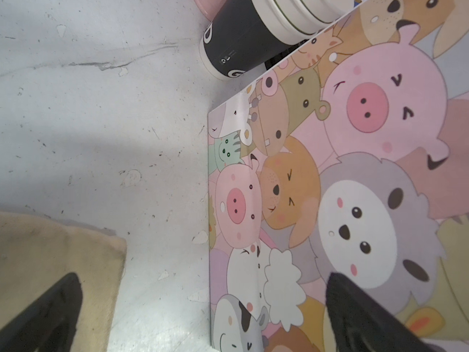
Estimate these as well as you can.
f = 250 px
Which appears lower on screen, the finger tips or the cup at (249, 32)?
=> The finger tips are lower in the image.
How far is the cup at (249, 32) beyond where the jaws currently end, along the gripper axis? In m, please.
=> About 0.189 metres along the axis.
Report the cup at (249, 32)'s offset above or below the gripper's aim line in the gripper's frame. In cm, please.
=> You'd move 7.5 centimetres up.
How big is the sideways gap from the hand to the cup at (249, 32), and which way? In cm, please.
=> 3.8 centimetres to the right, roughly.
